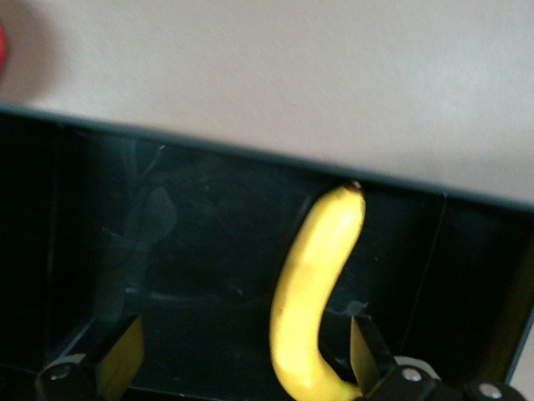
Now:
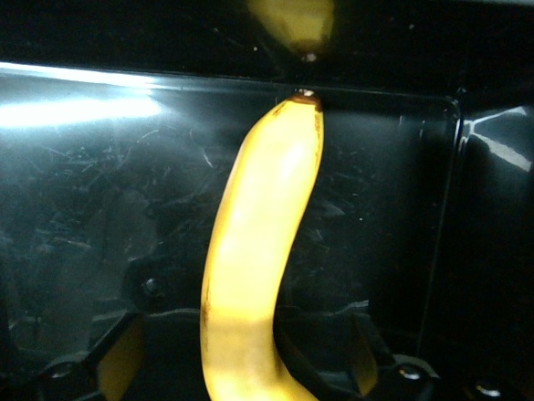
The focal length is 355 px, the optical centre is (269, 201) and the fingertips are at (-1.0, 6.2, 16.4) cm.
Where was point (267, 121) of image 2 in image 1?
[334, 203]
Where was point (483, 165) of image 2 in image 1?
[456, 239]
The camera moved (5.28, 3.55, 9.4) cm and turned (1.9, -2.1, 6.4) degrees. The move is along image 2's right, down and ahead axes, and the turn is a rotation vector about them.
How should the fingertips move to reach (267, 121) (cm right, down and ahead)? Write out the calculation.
Match in image 1: (334, 203)
Lens distortion: small
Corrected for the turn = (334, 203) rotated by (-1.9, 2.1, -6.4) degrees = (348, 207)
Parallax in y = 207 - 121 = 86 px
Pixels from centre = 207 - 201 = 6 px
Depth = (focal length × move down - pixels from centre × move ahead) / parallax = (355 × 3.55 - 6 × 9.4) / 86 = (1260.25 - 56.4) / 86 = 1203.85 / 86 = 14.0 cm
Right of the camera = (x - centre x) × depth / focal length = (267 - 269) × 14.0 / 355 = -0.1 cm
Down from the camera = (y - centre y) × depth / focal length = (121 - 201) × 14.0 / 355 = -3.2 cm
From the fingertips = (right, down, depth) - fingertips = (-0.1, -3.2, 14.0) - (-1.0, 6.2, 16.4) = (0.9, -9.4, -2.4) cm
Between the fingers? no
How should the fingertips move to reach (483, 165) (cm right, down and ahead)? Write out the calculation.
Match in image 1: (456, 239)
Lens distortion: small
Corrected for the turn = (456, 239) rotated by (-1.9, 2.1, -6.4) degrees = (477, 229)
Parallax in y = 229 - 165 = 64 px
Pixels from centre = 229 - 201 = 28 px
Depth = (focal length × move down - pixels from centre × move ahead) / parallax = (355 × 3.55 - 28 × 9.4) / 64 = (1260.25 - 263.2) / 64 = 997.05 / 64 = 15.6 cm
Right of the camera = (x - centre x) × depth / focal length = (483 - 269) × 15.6 / 355 = 9.4 cm
Down from the camera = (y - centre y) × depth / focal length = (165 - 201) × 15.6 / 355 = -1.6 cm
From the fingertips = (right, down, depth) - fingertips = (9.4, -1.6, 15.6) - (-1.0, 6.2, 16.4) = (10.4, -7.8, -0.8) cm
Between the fingers? no
